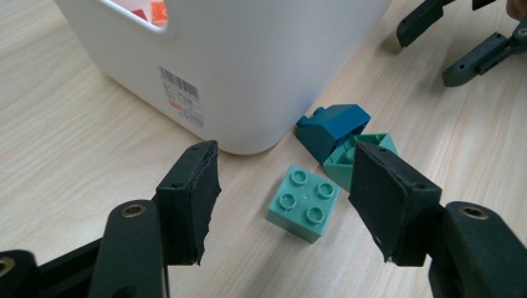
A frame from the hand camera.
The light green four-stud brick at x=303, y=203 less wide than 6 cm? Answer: yes
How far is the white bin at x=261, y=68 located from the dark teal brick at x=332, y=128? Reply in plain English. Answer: Taking depth into account, the white bin and the dark teal brick at x=332, y=128 are 7.1 cm apart.
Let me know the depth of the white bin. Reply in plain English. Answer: In camera coordinates, the white bin has a depth of 10.8 cm.
